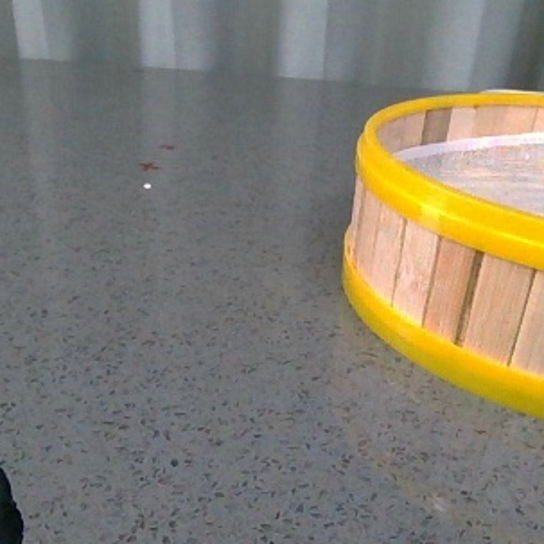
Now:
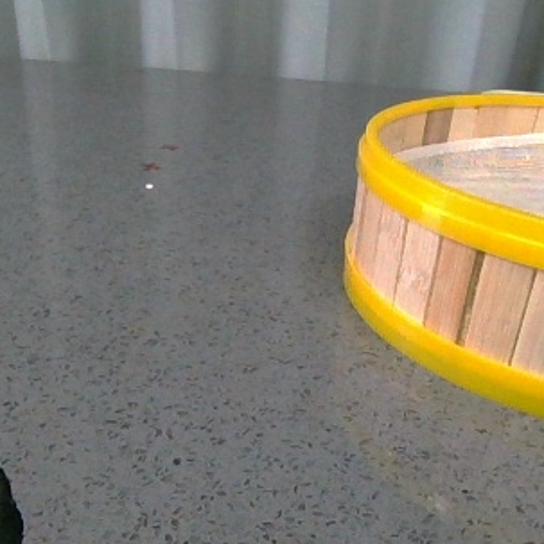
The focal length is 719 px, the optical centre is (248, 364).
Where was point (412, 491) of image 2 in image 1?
[410, 492]
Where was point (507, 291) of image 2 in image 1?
[506, 291]
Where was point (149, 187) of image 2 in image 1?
[147, 187]
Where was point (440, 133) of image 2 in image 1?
[439, 133]
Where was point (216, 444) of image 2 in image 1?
[214, 445]
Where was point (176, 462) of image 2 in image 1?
[174, 463]
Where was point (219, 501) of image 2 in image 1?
[217, 503]
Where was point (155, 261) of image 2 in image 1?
[153, 261]
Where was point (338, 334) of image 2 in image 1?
[336, 335]
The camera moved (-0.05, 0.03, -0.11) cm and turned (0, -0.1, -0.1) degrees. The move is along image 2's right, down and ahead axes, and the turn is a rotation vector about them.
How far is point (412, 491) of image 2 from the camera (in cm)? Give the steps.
Same point in image 1: (410, 492)
Lens distortion: small
Corrected for the turn = (410, 492) rotated by (0, 0.1, 0.1) degrees = (411, 492)
Shift in x = 411 - 412 = -1 px, too small to triangulate
Depth ≈ 21.1 cm
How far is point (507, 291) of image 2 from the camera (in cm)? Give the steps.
Same point in image 1: (506, 291)
Lens distortion: small
Corrected for the turn = (506, 291) rotated by (0, 0.1, 0.1) degrees = (508, 291)
Shift in x = 508 - 507 = 1 px, too small to triangulate
Depth ≈ 23.5 cm
